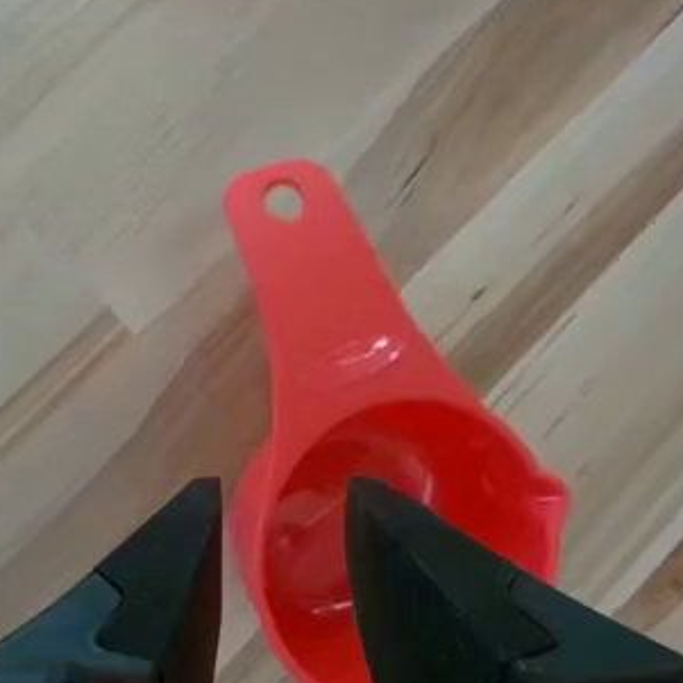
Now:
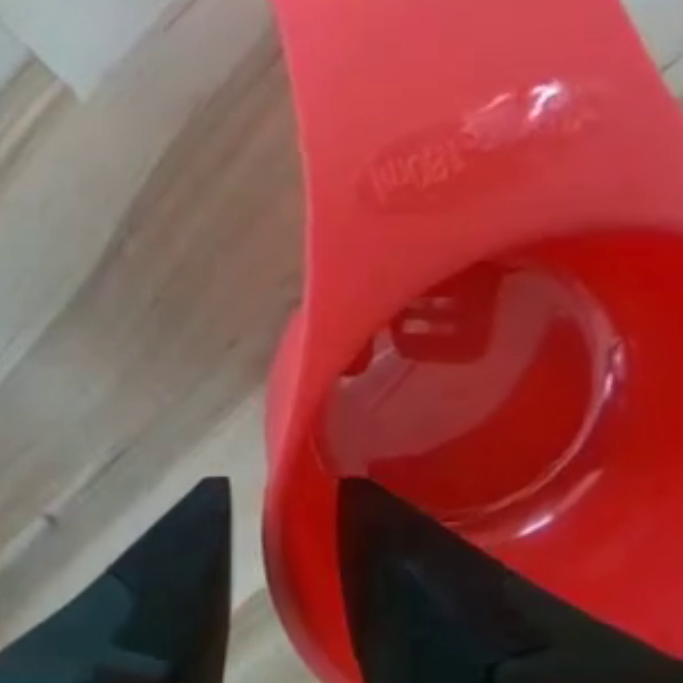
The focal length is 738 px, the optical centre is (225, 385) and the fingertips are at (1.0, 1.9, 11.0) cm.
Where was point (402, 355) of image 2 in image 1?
[316, 493]
